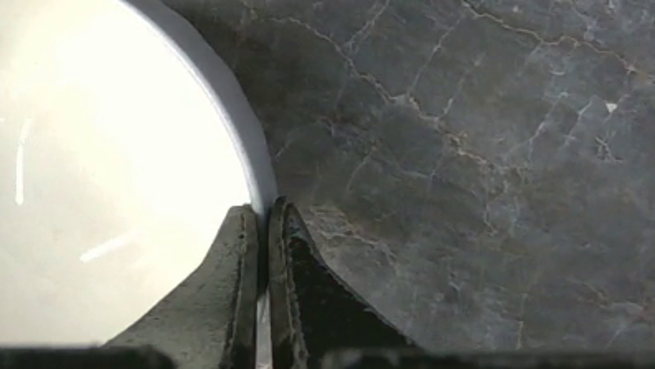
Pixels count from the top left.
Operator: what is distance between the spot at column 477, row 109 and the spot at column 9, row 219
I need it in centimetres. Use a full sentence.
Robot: The actual distance between the spot at column 477, row 109 and the spot at column 9, row 219 is close to 13.2cm.
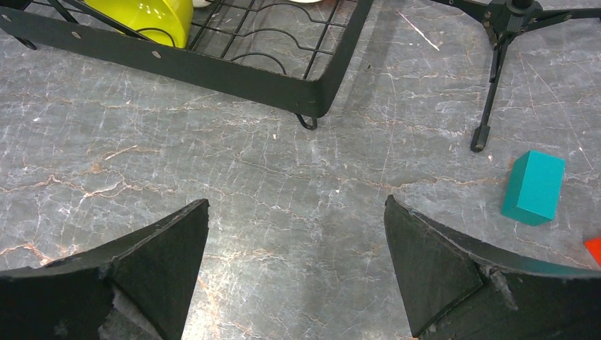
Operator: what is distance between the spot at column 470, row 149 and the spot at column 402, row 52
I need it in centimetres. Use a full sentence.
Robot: The actual distance between the spot at column 470, row 149 and the spot at column 402, row 52 is close to 11.9cm.
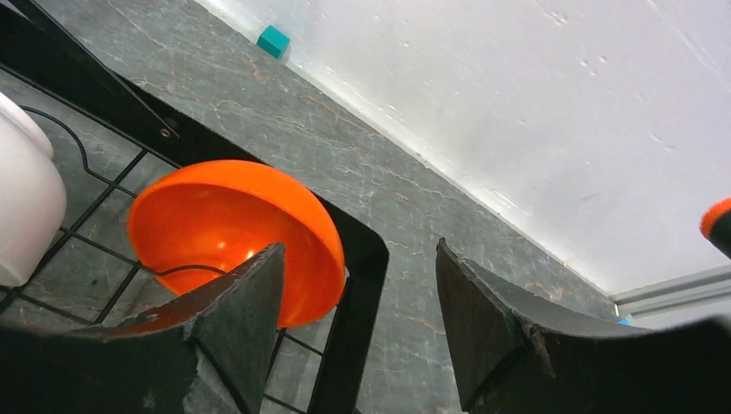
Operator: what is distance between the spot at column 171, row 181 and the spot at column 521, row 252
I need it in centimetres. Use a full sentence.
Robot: The actual distance between the spot at column 171, row 181 and the spot at column 521, row 252 is close to 41.1cm.
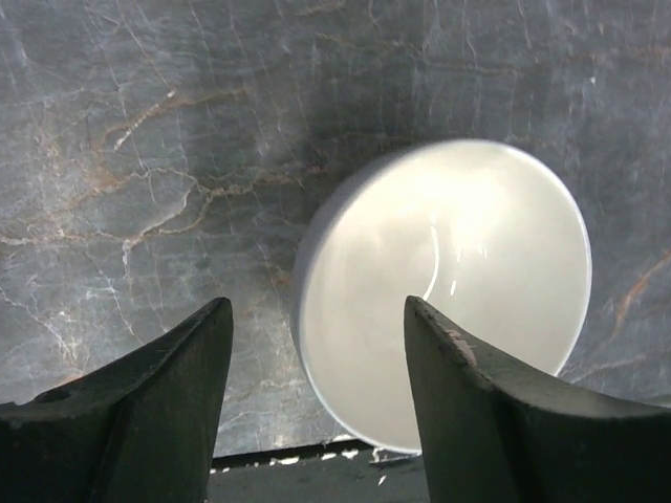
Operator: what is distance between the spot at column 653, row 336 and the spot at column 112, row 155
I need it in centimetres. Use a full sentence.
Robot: The actual distance between the spot at column 653, row 336 and the spot at column 112, row 155 is close to 32.9cm.
